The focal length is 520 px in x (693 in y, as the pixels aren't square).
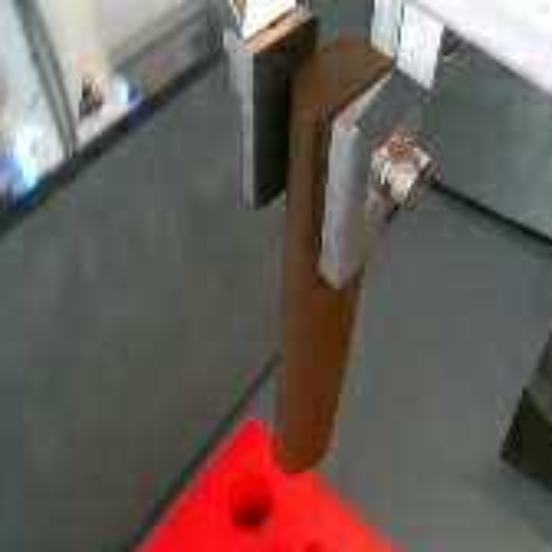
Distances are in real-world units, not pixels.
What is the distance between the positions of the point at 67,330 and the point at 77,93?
250 mm

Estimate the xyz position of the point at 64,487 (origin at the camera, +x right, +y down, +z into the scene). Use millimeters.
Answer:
(-164, 123, 390)

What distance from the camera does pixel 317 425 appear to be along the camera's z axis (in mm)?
211

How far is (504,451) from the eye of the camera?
1.421ft

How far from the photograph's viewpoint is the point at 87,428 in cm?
40.4

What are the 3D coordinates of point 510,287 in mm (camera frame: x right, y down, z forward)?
(251, 9, 549)

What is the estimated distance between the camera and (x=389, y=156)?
0.356 ft

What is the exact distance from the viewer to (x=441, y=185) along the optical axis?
25.28 inches

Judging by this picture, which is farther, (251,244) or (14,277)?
(251,244)

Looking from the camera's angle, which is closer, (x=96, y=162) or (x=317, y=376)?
(x=317, y=376)

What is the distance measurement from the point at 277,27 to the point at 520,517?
394 millimetres

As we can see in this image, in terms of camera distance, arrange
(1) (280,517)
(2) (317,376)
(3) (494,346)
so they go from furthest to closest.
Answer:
(3) (494,346)
(1) (280,517)
(2) (317,376)

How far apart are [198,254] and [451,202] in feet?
1.083

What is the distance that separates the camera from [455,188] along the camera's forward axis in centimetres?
63.0

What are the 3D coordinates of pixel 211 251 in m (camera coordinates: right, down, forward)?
(-0.060, -0.017, 0.484)

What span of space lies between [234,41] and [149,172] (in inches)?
13.82

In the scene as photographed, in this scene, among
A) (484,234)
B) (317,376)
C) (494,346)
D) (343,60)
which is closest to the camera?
(343,60)

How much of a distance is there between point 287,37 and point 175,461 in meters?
0.363

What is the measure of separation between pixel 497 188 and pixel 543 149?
0.186 feet

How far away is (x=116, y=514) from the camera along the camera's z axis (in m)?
0.409

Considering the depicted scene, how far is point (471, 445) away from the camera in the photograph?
0.448 meters

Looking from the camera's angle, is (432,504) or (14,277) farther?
(432,504)

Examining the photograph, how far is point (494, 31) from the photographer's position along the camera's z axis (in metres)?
0.076
